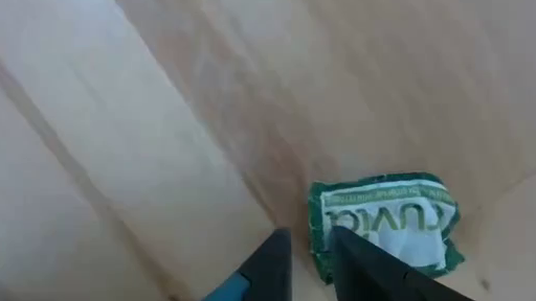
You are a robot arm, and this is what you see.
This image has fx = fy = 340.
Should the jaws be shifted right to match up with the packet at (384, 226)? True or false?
True

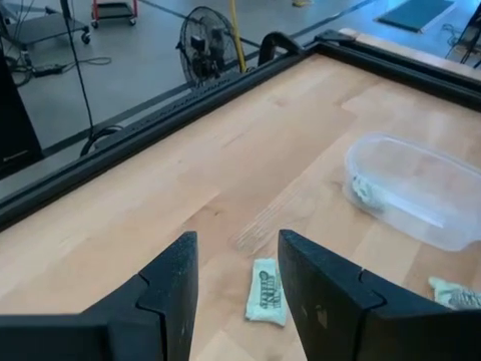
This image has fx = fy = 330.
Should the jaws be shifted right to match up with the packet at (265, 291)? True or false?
True

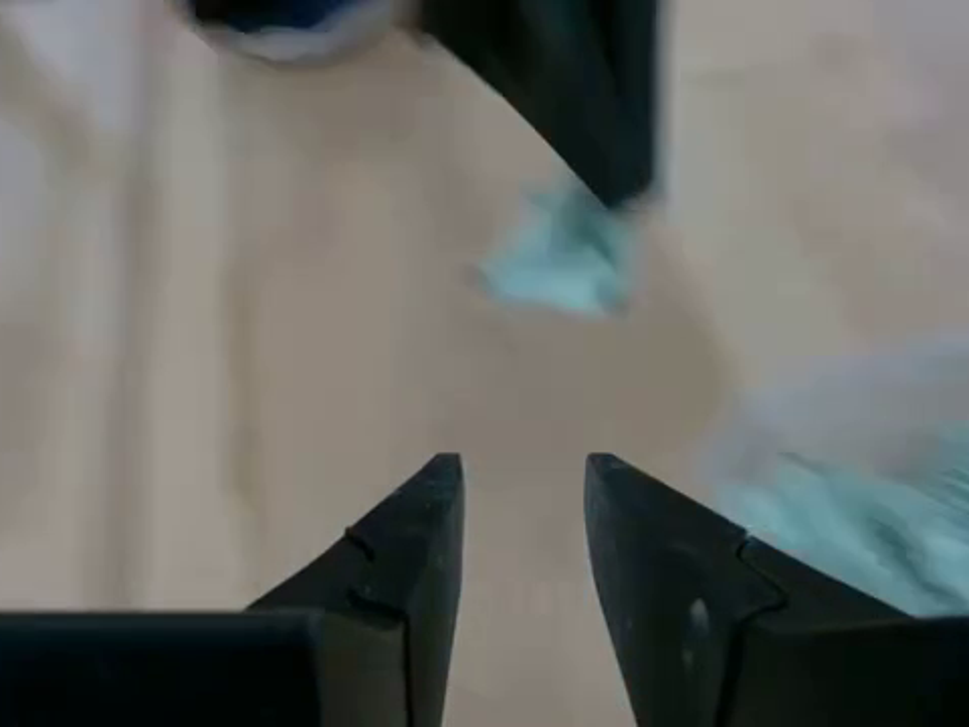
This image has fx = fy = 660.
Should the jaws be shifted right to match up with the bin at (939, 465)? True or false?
True

